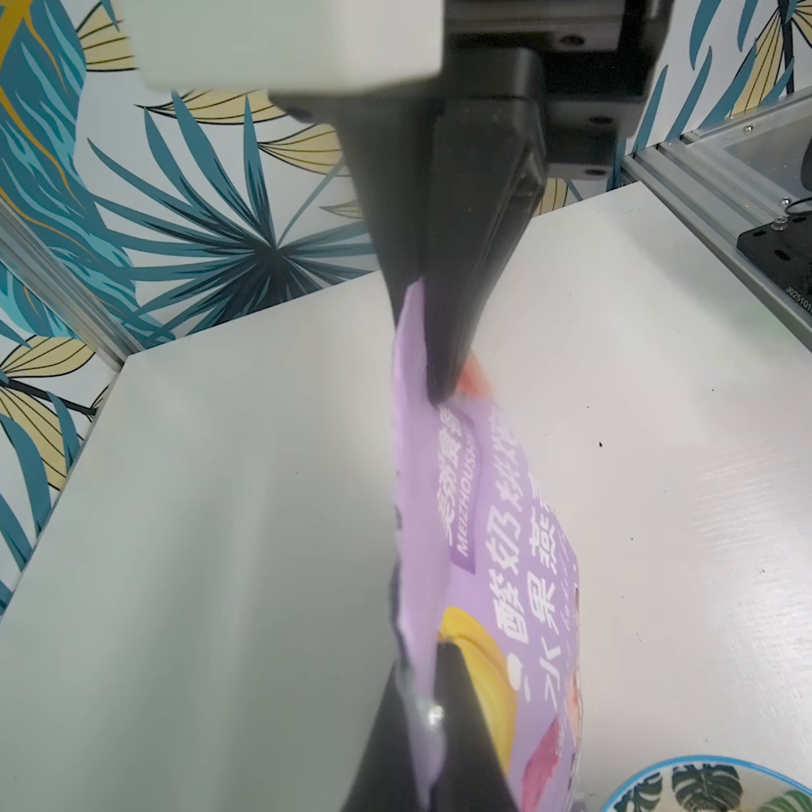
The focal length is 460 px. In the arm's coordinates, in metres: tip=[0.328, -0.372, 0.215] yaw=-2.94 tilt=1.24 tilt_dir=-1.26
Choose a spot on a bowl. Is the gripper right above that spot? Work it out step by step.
Bowl: at (698, 787)
Spot straight below the gripper: (427, 659)
Gap right in the picture ≈ 0.068 m
Gap up in the picture ≈ -0.009 m
Picture right, in the arm's axes = (cos(yaw), sin(yaw)) = (cos(-2.94), sin(-2.94)) = (-0.980, -0.200)
Picture up, in the arm's axes = (-sin(yaw), cos(yaw)) = (0.200, -0.980)
Move = gap right × picture right + gap up × picture up = 0.068 × (-0.980, -0.200) + (-0.009) × (0.200, -0.980) = (-0.068, -0.005) m
New position = tip + move = (0.328, -0.372) + (-0.068, -0.005) = (0.260, -0.377) m
Length of the move = √((-0.068)² + (-0.005)²) = 0.068 m
Lined up (within 0.02 m)? 0.068 ≥ 0.02, so no
